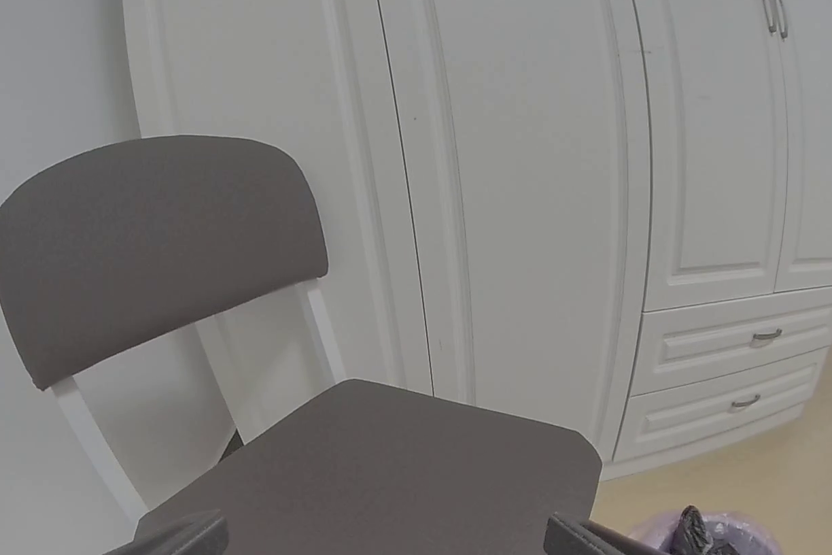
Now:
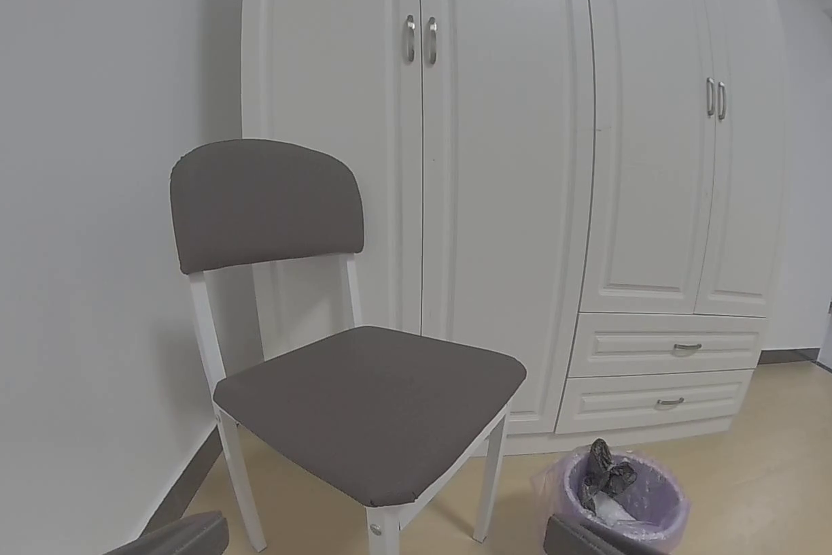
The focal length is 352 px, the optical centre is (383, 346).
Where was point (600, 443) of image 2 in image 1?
[691, 510]
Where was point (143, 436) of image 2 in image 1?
[102, 545]
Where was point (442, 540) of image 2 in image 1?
out of view
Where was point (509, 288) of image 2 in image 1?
[549, 293]
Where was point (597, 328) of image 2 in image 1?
[665, 329]
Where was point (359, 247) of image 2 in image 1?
[322, 268]
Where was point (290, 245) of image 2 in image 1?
[199, 299]
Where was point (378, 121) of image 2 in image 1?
[323, 75]
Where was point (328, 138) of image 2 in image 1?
[254, 115]
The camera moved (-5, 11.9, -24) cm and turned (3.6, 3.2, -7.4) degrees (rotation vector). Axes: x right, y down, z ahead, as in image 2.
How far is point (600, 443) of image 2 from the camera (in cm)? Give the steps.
Same point in image 1: (691, 510)
Lens distortion: too large to triangulate
Depth by eye ≈ 60.8 cm
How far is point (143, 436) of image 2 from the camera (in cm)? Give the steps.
Same point in image 1: (102, 545)
Lens distortion: too large to triangulate
Depth by eye ≈ 65.8 cm
